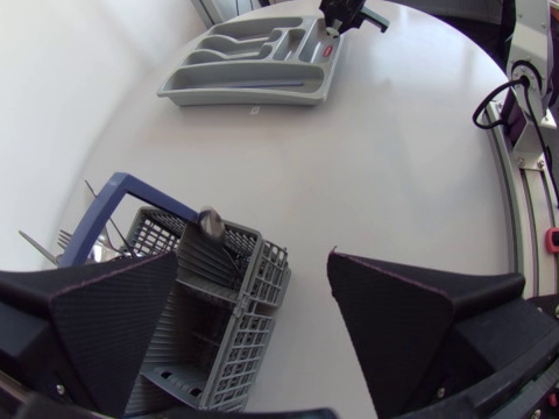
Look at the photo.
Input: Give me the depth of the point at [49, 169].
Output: 476 mm
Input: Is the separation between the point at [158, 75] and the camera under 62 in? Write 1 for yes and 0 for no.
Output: 1
